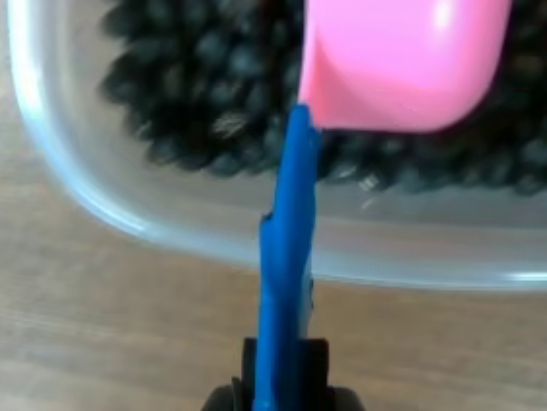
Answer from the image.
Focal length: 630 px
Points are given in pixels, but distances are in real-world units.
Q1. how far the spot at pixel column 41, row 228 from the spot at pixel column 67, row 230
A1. 0.9 cm.

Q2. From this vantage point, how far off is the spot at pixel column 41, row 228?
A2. 21.6 cm.

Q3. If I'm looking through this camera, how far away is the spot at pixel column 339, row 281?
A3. 20.5 cm.

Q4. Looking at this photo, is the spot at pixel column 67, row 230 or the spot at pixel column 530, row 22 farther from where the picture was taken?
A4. The spot at pixel column 67, row 230.

